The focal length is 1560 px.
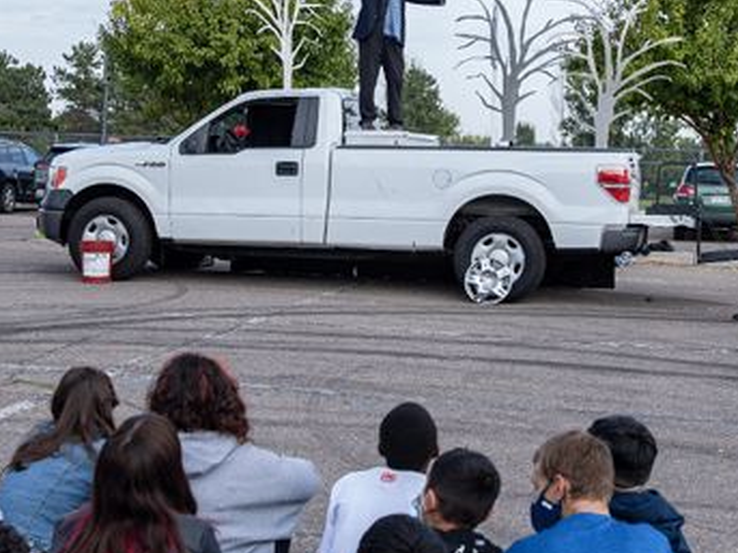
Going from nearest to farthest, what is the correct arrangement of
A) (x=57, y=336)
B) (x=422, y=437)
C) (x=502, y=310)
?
(x=422, y=437) < (x=57, y=336) < (x=502, y=310)

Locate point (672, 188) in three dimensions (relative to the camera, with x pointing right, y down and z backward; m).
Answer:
(7.26, -2.11, -37.23)

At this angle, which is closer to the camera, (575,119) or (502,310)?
(502,310)

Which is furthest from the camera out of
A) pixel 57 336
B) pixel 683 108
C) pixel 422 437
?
pixel 683 108

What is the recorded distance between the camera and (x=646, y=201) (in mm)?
36843

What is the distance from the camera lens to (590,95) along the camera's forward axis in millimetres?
39122

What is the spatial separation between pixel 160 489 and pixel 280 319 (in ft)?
32.2

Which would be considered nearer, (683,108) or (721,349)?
(721,349)

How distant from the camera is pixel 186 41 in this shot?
46.1 metres

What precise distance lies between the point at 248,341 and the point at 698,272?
1136 centimetres

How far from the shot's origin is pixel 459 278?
15553 mm

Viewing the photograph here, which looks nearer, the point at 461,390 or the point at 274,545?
the point at 274,545

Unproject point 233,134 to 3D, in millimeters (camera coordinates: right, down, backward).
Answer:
(-1412, -1481, -16282)

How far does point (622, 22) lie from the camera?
117 ft

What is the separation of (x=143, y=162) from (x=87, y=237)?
39.5 inches

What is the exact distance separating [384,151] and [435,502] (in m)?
11.2

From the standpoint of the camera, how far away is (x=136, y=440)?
13.9 ft

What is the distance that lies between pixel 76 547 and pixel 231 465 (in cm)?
108

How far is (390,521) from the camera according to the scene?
3.94 meters

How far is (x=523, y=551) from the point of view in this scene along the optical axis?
4.55m

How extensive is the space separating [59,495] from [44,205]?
12131mm

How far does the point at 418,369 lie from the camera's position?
1157 cm

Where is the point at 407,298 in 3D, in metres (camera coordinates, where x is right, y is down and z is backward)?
(0.40, 0.22, -15.99)
